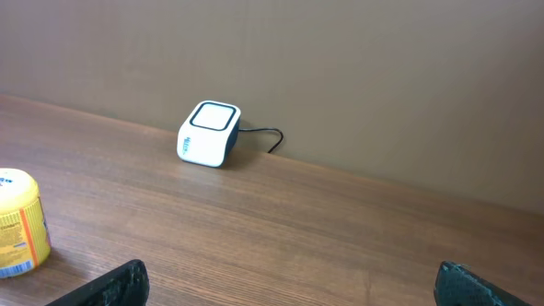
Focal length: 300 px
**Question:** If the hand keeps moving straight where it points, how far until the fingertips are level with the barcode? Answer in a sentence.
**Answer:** Measured along the approach axis, the fingertips are short of the barcode by 5.5 inches.

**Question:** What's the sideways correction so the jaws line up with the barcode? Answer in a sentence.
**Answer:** Centering the tool tip on the barcode calls for a sideways translation of 10.0 inches to the left.

